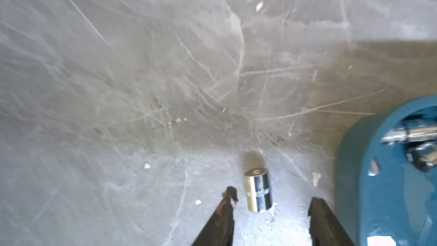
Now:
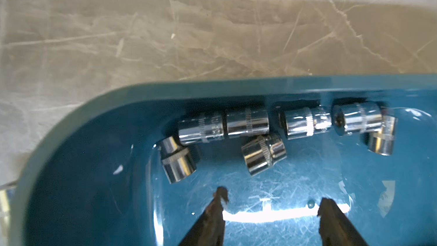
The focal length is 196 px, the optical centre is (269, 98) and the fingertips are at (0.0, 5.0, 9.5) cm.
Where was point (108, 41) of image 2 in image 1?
[307, 70]
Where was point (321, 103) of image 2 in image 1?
out of view
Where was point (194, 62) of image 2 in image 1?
[365, 86]
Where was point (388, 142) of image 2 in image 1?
out of view
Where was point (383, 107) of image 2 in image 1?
out of view
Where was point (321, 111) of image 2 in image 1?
out of view
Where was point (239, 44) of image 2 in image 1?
[397, 73]
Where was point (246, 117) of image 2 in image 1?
[422, 125]
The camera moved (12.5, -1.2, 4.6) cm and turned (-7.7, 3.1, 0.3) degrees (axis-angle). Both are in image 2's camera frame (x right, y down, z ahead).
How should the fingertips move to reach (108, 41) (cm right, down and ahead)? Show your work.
Same point in image 1: (307, 70)
Lens distortion: small
Without the rotation = (307, 70) rotated by (7.7, -3.1, -0.3) degrees = (297, 43)
Disparity in x = 297 - 108 = 189 px
Pixels from centre = 297 - 269 = 28 px
Depth = (focal length * move right - pixels from centre * move ahead) / disparity = (196 * 12.5 - 28 * 4.6) / 189 = (2450 - 128.8) / 189 = 2321.2 / 189 = 12.3 cm
Right of the camera ≈ -10.1 cm
Down from the camera ≈ -3.4 cm
Offset = (right, down, depth) - fingertips = (-10.1, -3.4, 12.3) - (0.0, 5.0, 9.5) = (-10.1, -8.4, 2.8) cm
Between the fingers? no
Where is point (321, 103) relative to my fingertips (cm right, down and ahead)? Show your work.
Same point in image 1: out of view, so can't triangulate
Estimated depth ≈ 12.8 cm
Right of the camera = (x - centre x) * depth / focal length = (321 - 269) * 12.8 / 196 = 3.4 cm
Down from the camera = (y - centre y) * depth / focal length = (103 - 98) * 12.8 / 196 = 0.3 cm
Offset = (right, down, depth) - fingertips = (3.4, 0.3, 12.8) - (0.0, 5.0, 9.5) = (3.4, -4.7, 3.3) cm
Between the fingers? no
